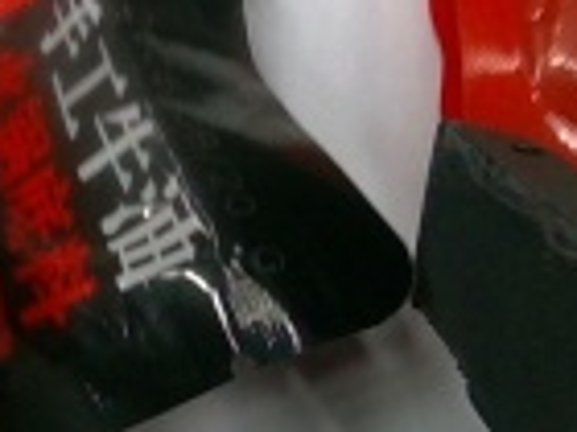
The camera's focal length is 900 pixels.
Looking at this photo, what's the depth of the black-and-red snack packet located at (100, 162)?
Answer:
10.2 cm
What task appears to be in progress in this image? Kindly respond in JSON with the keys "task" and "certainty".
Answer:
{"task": "possibly approaching or handling packaged goods", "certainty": "low"}
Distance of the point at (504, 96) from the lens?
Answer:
11.7 cm
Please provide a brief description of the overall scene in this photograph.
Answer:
The photograph is a blurry close-up of a glossy black package with white and red Chinese characters on the left. On the right are a shiny red surface and a dark, greenish-black area beneath it. A pale grey or white surface is visible between and below them.
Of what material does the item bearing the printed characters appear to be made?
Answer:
It appears to be made of glossy plastic film.
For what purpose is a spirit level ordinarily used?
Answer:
A spirit level is used to check whether a surface is perfectly horizontal or vertical.
